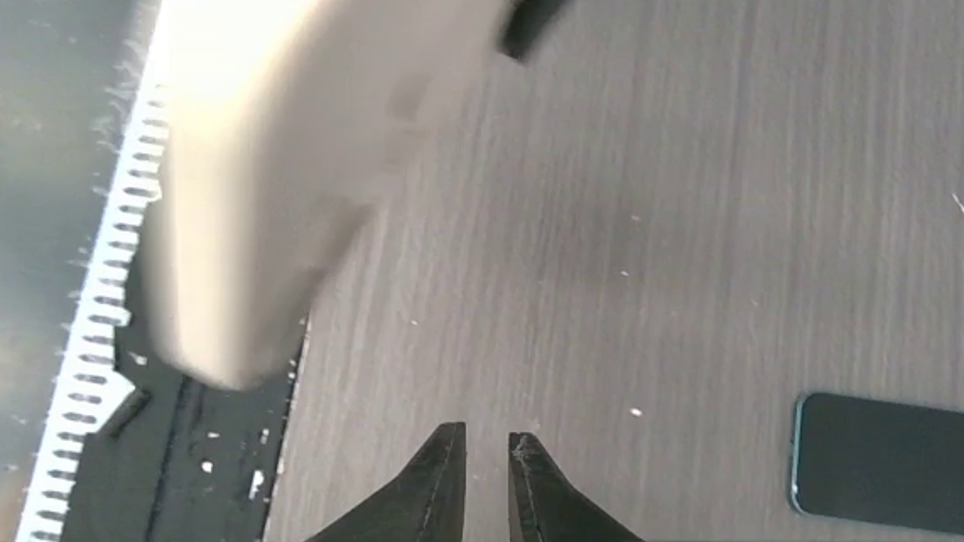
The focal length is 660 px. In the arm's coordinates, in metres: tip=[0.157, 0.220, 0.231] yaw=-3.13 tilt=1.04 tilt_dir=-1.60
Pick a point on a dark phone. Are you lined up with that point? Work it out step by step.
Dark phone: pixel (873, 461)
Spot straight below the gripper: (464, 468)
Offset right in the image ~ 0.229 m
Offset up in the image ~ 0.004 m
Image right, in the arm's axes = (cos(yaw), sin(yaw)) = (cos(-3.13), sin(-3.13)) = (-1.000, -0.012)
Image up, in the arm's axes = (-sin(yaw), cos(yaw)) = (0.012, -1.000)
Move = offset right * image right + offset up * image up = 0.229 * (-1.000, -0.012) + 0.004 * (0.012, -1.000) = (-0.229, -0.007) m
Goal = tip + move = (0.157, 0.220) + (-0.229, -0.007) = (-0.072, 0.213) m
Length of the move = sqrt((-0.229)**2 + (-0.007)**2) = 0.229 m
Lined up (within 0.02 m)? 0.229 >= 0.02, so no
